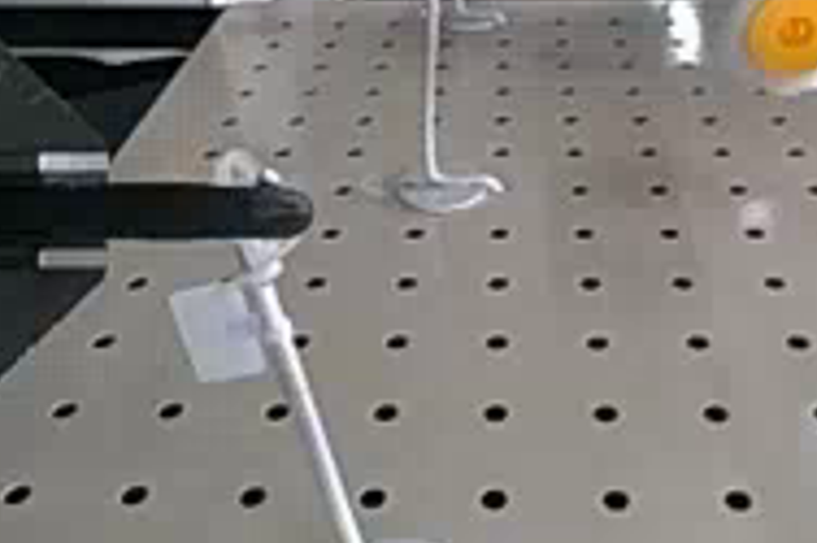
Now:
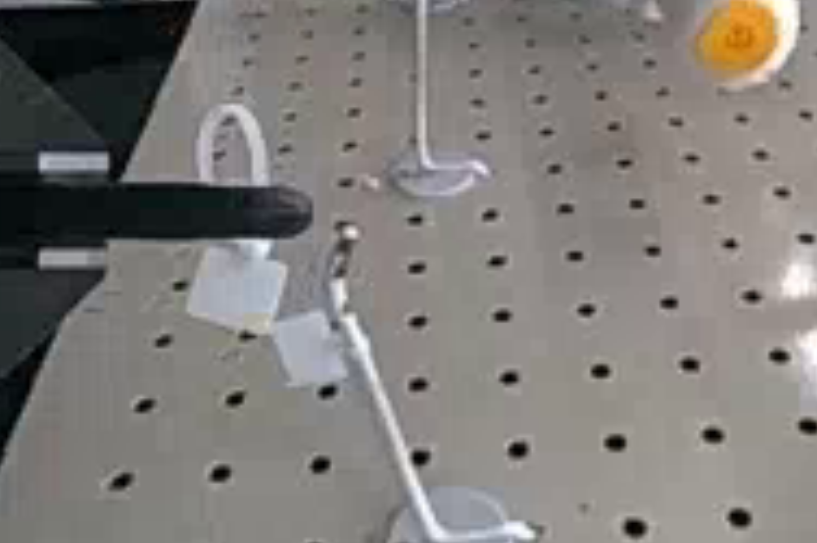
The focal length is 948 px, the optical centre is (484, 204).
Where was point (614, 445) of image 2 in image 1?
[614, 503]
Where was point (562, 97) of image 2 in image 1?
[595, 120]
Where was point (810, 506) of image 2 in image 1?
out of view
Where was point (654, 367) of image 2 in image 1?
[671, 414]
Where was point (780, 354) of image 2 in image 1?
out of view
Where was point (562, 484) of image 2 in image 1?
out of view
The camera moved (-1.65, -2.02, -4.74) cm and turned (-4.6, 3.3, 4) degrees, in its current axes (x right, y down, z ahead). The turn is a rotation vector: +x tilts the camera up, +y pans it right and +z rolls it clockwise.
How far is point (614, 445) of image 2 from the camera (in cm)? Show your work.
Match in image 1: (614, 503)
Lens distortion: small
With the camera's turn undone = (614, 503) rotated by (4.6, -3.3, -4) degrees = (574, 412)
Disparity in x = 574 - 614 = -40 px
Pixels from centre = 574 - 484 = 90 px
Depth = (focal length * move right - pixels from centre * move ahead) / disparity = (948 * (-1.65) - 90 * (-4.74)) / (-40) = (-1564.2 - (-426.6)) / (-40) = -1137.6 / (-40) = 28.4 cm
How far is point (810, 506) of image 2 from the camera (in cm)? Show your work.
Match in image 1: out of view, so can't triangulate
Estimated depth: about 25.8 cm
